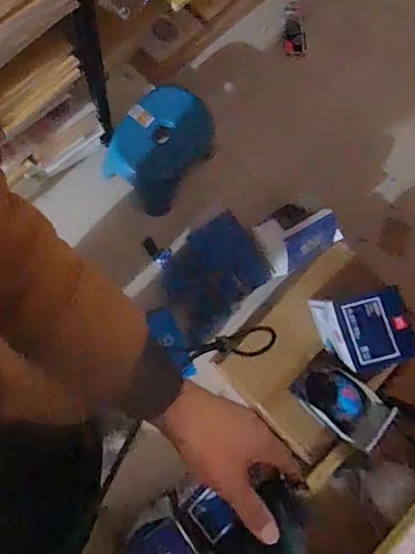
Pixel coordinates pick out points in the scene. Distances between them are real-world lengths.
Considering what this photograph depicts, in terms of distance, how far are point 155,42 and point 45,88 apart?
51.7cm

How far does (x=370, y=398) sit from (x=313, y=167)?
2.175ft

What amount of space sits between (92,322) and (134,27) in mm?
784

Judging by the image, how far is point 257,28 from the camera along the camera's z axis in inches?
50.99

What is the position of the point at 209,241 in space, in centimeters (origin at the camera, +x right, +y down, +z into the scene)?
(0.0, -10.7, 125.6)

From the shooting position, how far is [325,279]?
1.21m

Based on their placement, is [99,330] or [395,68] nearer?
[99,330]

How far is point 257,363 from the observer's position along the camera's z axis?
47.73 inches

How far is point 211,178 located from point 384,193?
1.652ft

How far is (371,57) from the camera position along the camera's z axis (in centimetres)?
165.4

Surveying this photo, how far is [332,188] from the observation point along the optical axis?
1.41 meters

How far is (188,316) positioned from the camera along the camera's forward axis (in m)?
1.26

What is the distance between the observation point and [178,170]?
46.52 inches

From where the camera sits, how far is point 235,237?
123.0 centimetres

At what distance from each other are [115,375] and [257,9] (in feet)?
3.67

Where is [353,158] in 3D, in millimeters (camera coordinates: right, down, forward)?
(418, -359, 1380)

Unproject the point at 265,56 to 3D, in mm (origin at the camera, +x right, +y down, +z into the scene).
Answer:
(181, -685, 1357)

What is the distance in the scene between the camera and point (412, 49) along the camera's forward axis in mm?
1600

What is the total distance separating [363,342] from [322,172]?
0.57 metres

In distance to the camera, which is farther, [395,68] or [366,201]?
[395,68]
